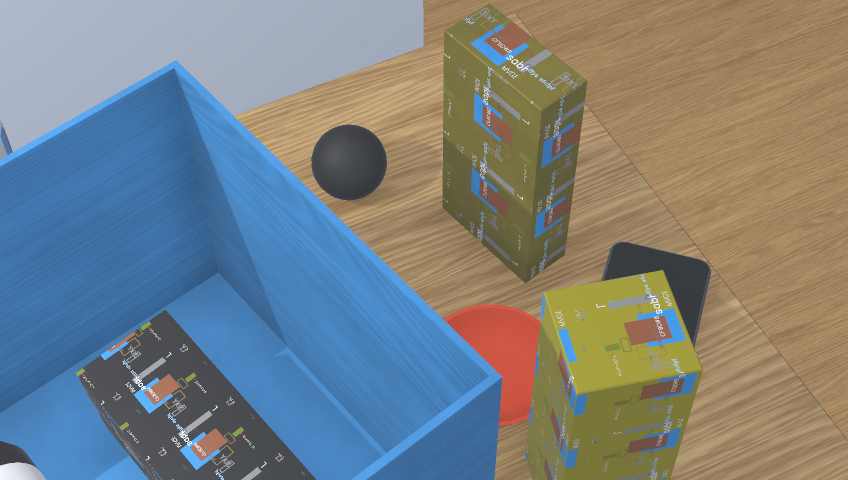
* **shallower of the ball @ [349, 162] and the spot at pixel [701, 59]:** the ball @ [349, 162]
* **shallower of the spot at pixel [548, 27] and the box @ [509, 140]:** the box @ [509, 140]
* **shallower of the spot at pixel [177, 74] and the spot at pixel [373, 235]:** the spot at pixel [177, 74]
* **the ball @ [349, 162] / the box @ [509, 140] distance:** 6.0 inches
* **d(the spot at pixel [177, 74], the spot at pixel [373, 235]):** 9.7 inches
